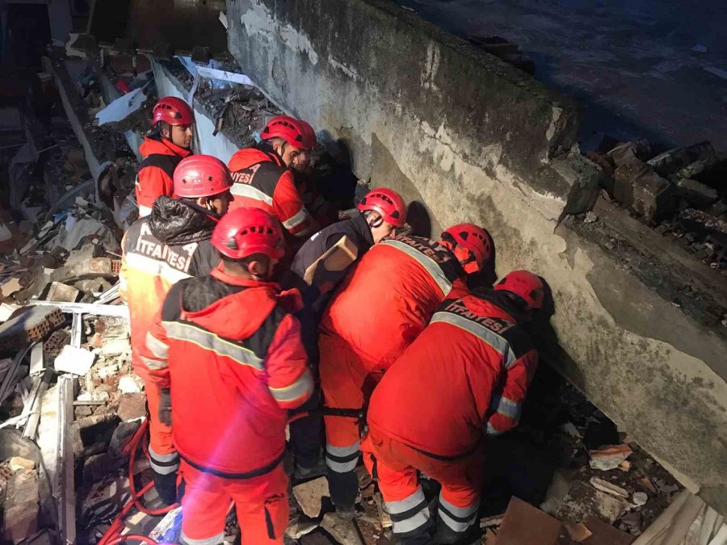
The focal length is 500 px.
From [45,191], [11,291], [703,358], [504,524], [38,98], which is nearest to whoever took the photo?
[703,358]

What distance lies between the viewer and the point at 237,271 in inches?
103

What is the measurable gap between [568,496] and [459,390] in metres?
1.27

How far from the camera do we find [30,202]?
374 inches

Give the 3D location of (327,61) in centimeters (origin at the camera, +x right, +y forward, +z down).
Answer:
(-35, 487, -204)

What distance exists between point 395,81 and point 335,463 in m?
2.97

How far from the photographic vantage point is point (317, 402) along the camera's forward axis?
11.8 feet

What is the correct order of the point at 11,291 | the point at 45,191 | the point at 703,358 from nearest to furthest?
the point at 703,358, the point at 11,291, the point at 45,191

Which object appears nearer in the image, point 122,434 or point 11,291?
point 122,434

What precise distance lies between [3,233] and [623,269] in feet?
28.9

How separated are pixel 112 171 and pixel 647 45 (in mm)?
7250

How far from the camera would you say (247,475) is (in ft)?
9.14

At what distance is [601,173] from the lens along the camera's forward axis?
3.01 metres

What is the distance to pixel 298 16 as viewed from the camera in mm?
5148

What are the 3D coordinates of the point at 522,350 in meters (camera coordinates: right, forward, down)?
(0.88, 2.79, 0.44)

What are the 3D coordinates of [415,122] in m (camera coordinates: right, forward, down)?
(0.41, 3.99, -1.19)

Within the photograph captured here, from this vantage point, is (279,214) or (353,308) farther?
(279,214)

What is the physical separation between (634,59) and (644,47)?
465 mm

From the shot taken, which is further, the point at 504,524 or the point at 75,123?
the point at 75,123

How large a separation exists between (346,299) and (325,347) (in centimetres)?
38

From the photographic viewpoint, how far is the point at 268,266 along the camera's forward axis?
2762 millimetres

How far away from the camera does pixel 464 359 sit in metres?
2.73

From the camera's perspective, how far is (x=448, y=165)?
3779mm
